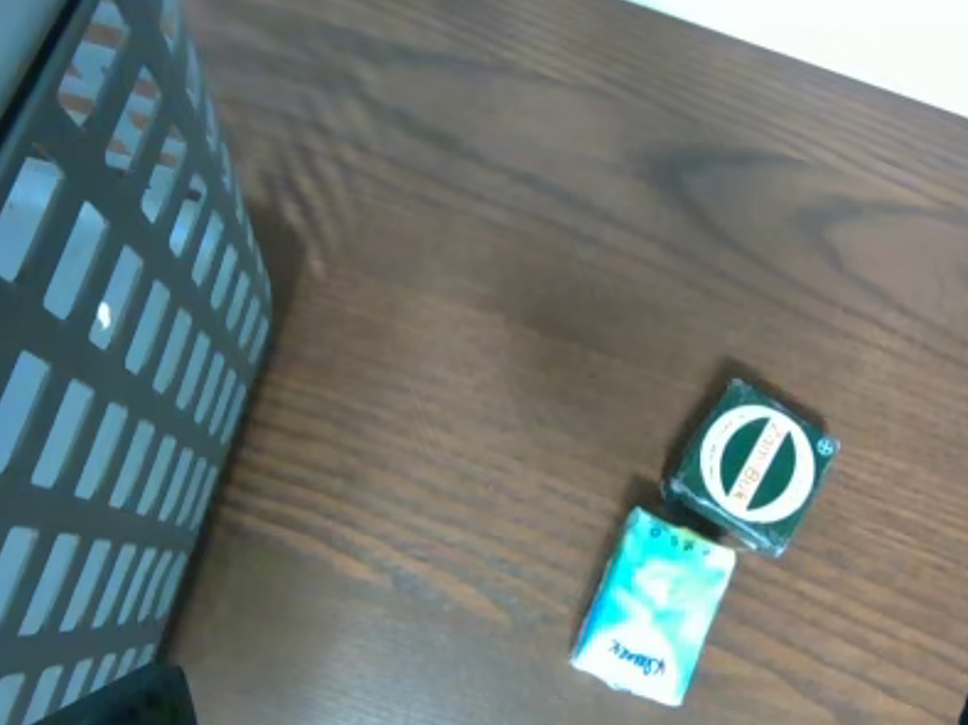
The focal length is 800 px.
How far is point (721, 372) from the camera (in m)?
0.415
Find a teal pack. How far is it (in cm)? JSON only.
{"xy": [669, 571], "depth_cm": 35.5}
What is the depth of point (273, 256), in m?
0.404
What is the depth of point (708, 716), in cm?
37.5
